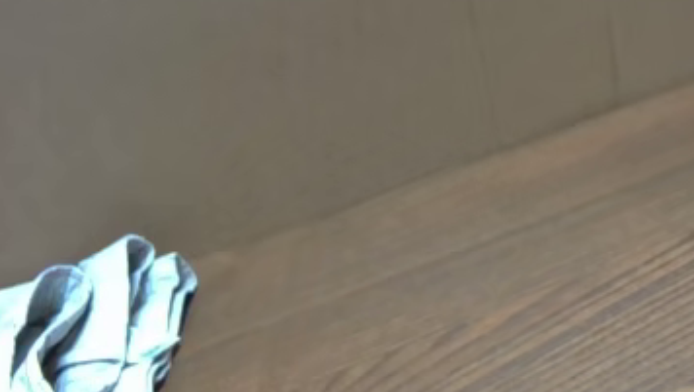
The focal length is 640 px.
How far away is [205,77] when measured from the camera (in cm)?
57.1

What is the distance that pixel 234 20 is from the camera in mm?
557

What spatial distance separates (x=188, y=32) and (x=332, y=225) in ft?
0.676

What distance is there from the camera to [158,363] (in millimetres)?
463

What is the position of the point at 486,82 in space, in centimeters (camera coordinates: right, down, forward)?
(13.7, -11.1, 61.5)

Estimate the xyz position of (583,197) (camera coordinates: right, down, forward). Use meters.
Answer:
(0.196, 0.001, 0.502)

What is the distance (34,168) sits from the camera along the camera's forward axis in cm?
57.8

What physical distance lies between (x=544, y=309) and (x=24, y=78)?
1.444 feet

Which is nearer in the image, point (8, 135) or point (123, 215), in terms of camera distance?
point (8, 135)

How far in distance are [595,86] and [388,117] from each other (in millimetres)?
224

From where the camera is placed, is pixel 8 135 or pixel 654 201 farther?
pixel 8 135

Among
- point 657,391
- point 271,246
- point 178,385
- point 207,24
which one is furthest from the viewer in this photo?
point 271,246

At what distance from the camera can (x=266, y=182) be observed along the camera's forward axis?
616 millimetres

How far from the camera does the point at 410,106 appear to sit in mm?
611

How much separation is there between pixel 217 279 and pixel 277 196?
0.098 m

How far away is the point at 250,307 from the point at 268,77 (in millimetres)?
202

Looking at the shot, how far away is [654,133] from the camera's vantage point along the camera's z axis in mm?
565

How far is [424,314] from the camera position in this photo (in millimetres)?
429

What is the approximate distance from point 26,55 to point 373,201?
0.307 meters

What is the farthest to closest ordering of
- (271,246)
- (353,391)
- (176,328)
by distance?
1. (271,246)
2. (176,328)
3. (353,391)

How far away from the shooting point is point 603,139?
1.940 ft

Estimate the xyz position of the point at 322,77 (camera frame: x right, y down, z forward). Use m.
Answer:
(-0.019, -0.106, 0.587)

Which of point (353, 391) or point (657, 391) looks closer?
point (657, 391)
